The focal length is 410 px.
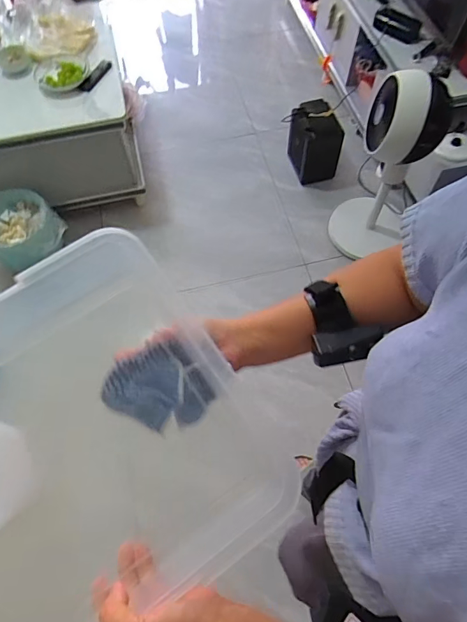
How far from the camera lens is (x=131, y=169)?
182.6 centimetres

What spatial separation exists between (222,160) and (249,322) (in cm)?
178.9

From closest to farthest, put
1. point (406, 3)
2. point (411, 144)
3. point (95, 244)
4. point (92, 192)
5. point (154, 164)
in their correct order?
point (95, 244) < point (411, 144) < point (406, 3) < point (92, 192) < point (154, 164)

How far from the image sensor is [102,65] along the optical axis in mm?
1633

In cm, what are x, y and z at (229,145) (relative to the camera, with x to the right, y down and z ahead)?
(-2.1, -82.7, 207.3)

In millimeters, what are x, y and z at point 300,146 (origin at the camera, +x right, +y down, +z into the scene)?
(276, -674, 1701)

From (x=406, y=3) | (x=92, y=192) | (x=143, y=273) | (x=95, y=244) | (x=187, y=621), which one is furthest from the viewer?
(x=92, y=192)

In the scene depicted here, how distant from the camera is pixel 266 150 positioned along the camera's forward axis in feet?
6.625

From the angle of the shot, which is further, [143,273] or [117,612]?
[143,273]

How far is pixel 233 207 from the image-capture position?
1991 mm

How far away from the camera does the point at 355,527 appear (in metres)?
0.442

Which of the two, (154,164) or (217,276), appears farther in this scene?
(154,164)

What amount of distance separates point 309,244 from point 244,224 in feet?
1.237

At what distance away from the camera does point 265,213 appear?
78.18 inches

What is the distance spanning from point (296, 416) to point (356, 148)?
48.04 inches

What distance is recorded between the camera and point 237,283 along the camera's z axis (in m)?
1.705

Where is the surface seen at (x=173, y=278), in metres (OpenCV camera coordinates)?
(-0.242, -0.130, 1.668)

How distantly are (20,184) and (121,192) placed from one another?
1.358ft

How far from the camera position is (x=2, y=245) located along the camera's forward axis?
5.238ft

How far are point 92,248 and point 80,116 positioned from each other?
167.9 centimetres

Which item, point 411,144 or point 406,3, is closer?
point 411,144

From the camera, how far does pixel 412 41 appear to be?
1493 millimetres

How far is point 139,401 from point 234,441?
3.312ft
